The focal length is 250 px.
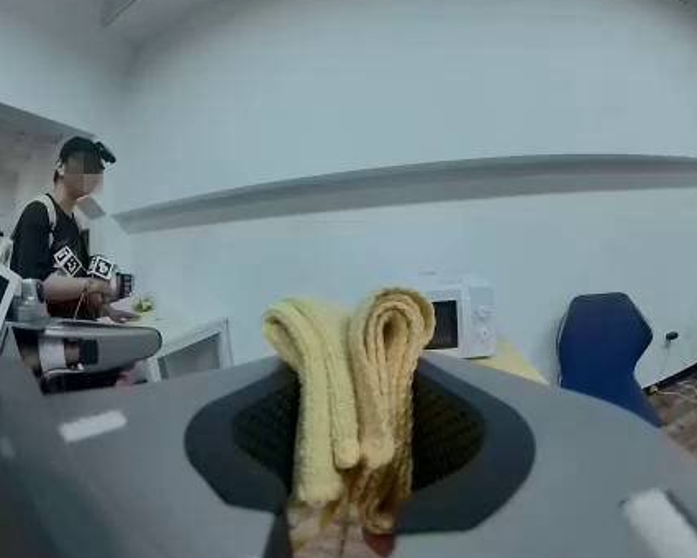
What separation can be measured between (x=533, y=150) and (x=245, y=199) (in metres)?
1.567

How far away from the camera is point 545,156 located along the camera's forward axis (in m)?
0.854

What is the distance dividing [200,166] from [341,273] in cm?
104.0

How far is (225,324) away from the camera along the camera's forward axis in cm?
149.0

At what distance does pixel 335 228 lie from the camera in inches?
50.36

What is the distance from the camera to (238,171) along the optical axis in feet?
3.915

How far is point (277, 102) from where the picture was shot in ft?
3.552

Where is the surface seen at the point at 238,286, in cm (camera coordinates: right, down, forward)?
(-67.0, 5.8, 147.3)

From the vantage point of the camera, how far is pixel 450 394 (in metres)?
0.076

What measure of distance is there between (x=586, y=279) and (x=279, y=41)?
7.155 ft

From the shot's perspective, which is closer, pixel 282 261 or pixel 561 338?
pixel 561 338

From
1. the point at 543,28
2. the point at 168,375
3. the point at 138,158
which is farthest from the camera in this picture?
the point at 168,375

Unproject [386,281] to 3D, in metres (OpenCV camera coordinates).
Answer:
(0.189, 0.015, 1.249)

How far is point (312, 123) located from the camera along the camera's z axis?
105.9 centimetres

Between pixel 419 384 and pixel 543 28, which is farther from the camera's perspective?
pixel 543 28

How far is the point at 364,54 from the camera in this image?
3.059 ft

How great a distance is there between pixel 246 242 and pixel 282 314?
1474 millimetres

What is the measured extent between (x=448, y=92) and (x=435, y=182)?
1.455ft

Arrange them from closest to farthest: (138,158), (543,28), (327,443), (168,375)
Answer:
(327,443) < (543,28) < (138,158) < (168,375)

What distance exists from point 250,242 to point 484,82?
4.977 ft

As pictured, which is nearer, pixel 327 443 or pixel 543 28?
pixel 327 443

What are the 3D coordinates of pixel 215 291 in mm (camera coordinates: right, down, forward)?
(-854, 99, 1525)

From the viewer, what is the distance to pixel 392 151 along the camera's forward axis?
0.994m
